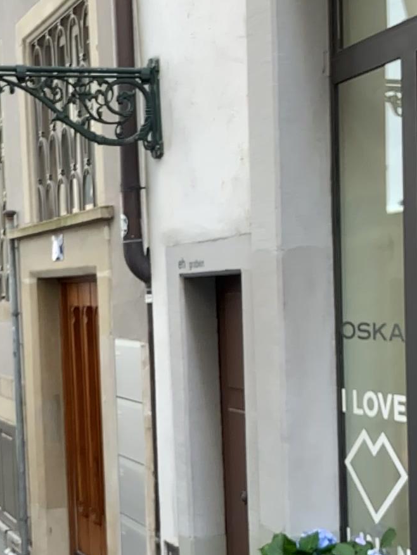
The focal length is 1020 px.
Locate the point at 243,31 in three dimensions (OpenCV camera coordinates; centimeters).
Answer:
(12, -89, 383)

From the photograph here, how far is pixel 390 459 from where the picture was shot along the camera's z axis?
3796 millimetres

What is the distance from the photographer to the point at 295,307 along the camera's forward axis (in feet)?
12.2

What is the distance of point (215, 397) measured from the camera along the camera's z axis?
15.1 ft

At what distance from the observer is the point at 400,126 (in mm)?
3422

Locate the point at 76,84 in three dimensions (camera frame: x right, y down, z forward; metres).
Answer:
(-0.59, -0.86, 4.61)

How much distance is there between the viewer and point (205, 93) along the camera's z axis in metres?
4.23

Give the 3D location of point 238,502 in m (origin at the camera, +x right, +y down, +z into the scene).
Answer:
(0.14, 1.01, 4.53)

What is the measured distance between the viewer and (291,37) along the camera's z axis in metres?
3.73

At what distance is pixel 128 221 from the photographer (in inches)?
194

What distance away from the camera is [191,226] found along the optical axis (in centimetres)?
440

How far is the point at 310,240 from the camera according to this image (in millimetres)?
3749
